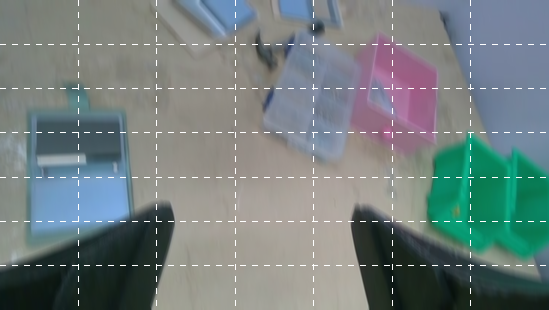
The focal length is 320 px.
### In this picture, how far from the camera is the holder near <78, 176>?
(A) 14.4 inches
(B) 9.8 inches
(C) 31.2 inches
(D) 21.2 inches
(A)

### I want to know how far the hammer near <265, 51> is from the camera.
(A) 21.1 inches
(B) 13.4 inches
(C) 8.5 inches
(A)

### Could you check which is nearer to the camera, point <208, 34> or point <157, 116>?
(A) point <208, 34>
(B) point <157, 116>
(B)

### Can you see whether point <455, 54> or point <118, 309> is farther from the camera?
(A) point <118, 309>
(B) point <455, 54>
(B)

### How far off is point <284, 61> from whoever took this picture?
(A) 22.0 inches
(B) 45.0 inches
(A)

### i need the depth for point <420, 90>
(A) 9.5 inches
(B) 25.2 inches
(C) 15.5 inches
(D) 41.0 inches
(B)

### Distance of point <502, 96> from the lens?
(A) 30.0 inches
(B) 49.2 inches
(A)

